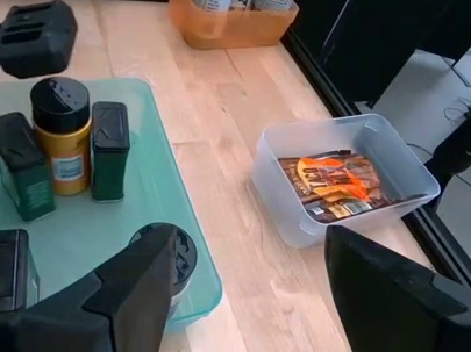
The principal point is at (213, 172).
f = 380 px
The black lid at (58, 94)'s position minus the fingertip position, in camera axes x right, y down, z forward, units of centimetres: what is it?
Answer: (-13.4, -8.0, 18.6)
